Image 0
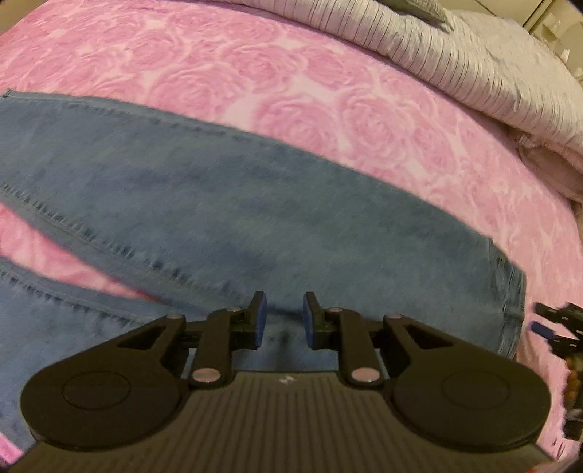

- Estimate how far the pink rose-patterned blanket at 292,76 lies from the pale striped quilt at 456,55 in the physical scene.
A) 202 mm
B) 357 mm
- B) 357 mm
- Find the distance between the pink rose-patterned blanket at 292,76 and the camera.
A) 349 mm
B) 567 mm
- A) 349 mm
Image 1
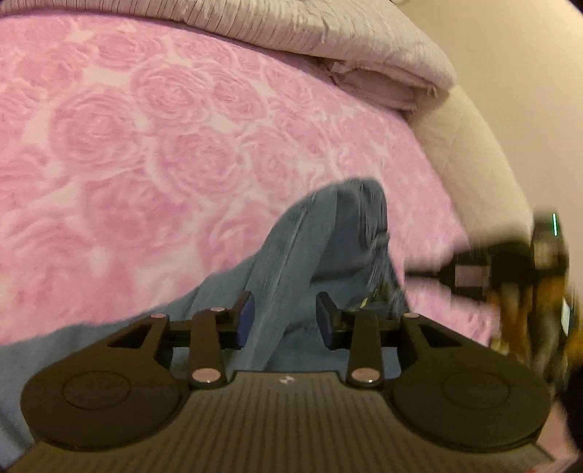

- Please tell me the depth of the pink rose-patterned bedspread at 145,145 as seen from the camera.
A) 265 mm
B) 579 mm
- A) 265 mm
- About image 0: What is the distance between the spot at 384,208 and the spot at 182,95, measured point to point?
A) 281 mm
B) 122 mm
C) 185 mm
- A) 281 mm
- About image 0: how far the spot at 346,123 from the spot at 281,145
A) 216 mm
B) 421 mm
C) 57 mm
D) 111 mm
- D) 111 mm
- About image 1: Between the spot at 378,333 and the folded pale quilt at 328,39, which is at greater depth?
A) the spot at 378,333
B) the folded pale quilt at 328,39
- B) the folded pale quilt at 328,39
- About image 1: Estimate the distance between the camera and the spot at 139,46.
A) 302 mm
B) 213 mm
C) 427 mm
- A) 302 mm
